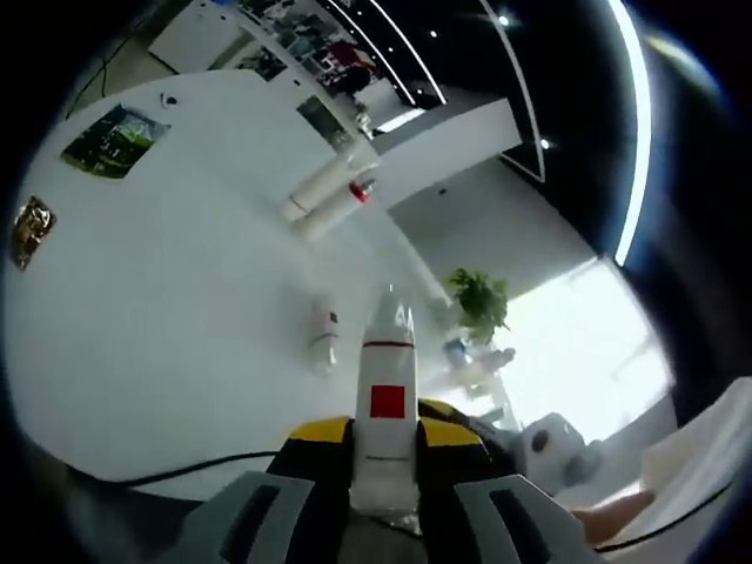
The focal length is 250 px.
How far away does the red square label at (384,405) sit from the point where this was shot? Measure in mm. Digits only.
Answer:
102
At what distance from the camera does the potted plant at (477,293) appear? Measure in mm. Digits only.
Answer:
1090
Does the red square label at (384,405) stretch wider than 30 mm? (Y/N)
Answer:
N
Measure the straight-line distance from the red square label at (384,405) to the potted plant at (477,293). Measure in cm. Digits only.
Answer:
107.7
